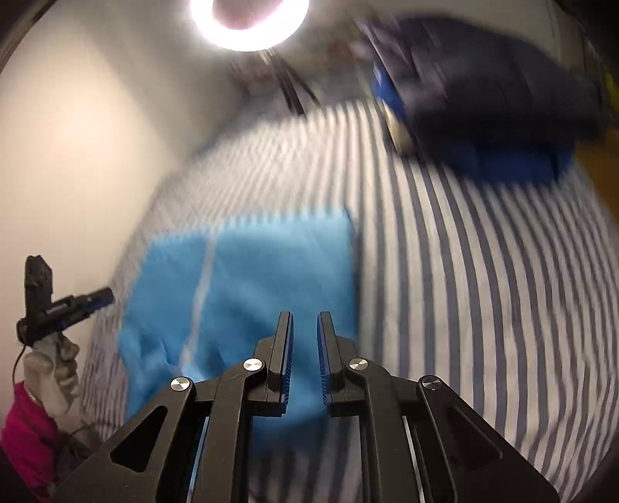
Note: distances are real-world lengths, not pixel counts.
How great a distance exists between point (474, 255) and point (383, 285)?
10.0cm

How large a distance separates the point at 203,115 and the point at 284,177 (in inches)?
25.72

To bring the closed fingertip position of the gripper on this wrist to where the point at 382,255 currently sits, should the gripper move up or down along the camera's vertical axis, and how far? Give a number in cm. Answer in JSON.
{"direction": "up", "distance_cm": 3.7}

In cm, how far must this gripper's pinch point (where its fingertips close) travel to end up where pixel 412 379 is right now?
11.2

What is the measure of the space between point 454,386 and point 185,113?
97.2cm

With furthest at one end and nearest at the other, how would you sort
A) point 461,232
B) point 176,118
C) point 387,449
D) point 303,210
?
1. point 176,118
2. point 303,210
3. point 461,232
4. point 387,449

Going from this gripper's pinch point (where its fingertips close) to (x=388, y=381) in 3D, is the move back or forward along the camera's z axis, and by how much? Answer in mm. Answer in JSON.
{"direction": "back", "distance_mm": 62}

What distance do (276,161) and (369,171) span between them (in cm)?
19.2

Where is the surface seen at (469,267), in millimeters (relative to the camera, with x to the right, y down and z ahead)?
(157, 11, 186)

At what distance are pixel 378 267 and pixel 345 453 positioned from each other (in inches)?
6.96

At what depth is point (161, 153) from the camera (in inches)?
23.23

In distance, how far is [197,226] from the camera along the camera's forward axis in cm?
40.0

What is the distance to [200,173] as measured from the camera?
54.7 cm

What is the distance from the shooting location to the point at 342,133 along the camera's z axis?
39.9 cm

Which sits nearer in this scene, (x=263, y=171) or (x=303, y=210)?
(x=303, y=210)

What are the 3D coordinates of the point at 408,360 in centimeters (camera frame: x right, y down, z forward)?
(8.6, 8.6, 16.9)

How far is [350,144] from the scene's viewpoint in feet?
1.203

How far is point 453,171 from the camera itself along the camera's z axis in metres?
0.253

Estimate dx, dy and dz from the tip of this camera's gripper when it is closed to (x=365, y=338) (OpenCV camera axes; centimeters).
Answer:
(5.2, 3.5, 6.5)

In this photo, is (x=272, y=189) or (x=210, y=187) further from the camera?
(x=210, y=187)

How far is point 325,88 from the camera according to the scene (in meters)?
0.643

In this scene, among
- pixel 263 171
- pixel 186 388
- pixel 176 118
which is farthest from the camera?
pixel 176 118

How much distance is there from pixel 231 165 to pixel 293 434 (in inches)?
20.28

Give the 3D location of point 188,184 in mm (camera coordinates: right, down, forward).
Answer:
(-298, -184, 537)

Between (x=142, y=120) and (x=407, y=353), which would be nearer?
(x=407, y=353)

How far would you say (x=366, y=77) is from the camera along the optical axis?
2.019 feet

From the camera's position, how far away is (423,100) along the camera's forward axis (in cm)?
19.4
